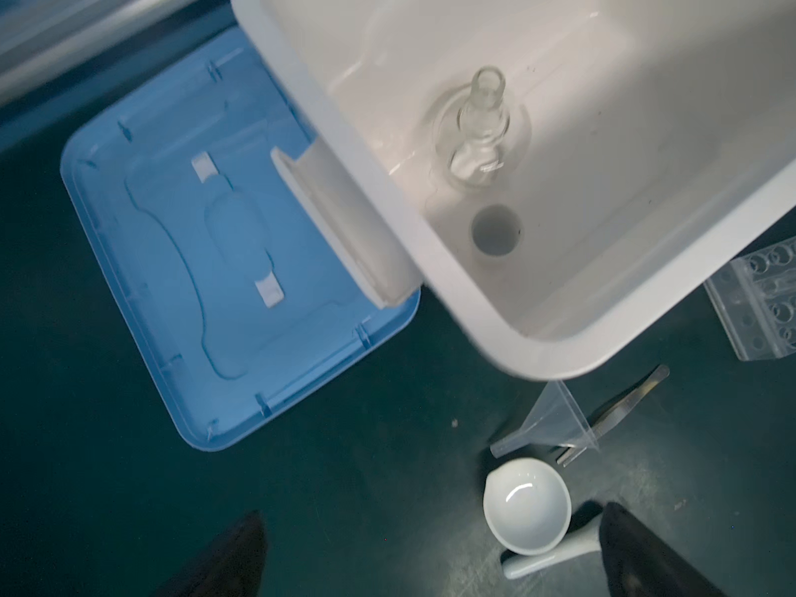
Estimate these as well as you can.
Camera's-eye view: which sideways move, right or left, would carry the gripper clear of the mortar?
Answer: Left.
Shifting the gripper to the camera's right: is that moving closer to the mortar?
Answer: Yes.
